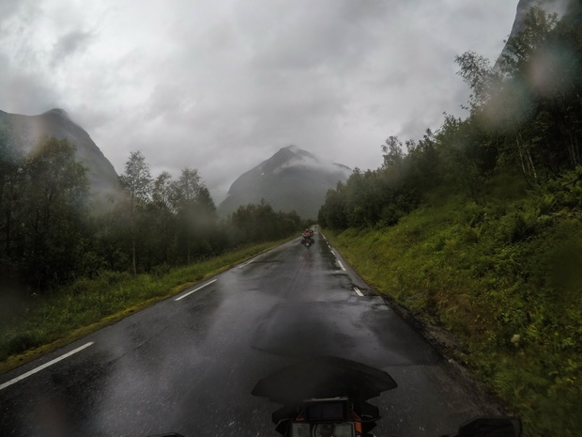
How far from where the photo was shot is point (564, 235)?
22.4 feet

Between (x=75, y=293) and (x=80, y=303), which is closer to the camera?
(x=80, y=303)

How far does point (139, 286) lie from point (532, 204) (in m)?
14.0

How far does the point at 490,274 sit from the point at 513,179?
1553cm

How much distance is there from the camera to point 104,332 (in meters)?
6.52

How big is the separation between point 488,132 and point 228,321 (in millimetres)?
16387

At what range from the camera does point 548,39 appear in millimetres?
12227

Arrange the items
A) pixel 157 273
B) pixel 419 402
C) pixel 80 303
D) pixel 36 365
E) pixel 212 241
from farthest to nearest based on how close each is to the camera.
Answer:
1. pixel 212 241
2. pixel 157 273
3. pixel 80 303
4. pixel 36 365
5. pixel 419 402

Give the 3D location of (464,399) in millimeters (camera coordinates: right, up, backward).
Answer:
(1967, -2057, -3342)

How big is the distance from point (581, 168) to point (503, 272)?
5.64 metres

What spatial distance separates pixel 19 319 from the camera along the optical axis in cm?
752

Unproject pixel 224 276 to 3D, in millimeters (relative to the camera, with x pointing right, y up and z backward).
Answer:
(-3205, -2818, -14250)

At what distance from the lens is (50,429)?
3119mm

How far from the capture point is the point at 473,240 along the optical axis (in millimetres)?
10344

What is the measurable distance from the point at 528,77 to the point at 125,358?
17526 mm

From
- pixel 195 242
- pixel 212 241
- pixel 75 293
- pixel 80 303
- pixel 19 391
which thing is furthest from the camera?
pixel 212 241

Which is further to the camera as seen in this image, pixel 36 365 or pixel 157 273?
pixel 157 273

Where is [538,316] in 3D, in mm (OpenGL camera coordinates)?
(4153, -1639, -4941)

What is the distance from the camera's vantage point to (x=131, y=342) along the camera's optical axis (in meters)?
5.70

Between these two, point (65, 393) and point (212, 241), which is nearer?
point (65, 393)

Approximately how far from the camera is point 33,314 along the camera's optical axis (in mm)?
7988

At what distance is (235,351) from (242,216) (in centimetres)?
5910

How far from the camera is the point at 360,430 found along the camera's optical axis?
6.44ft
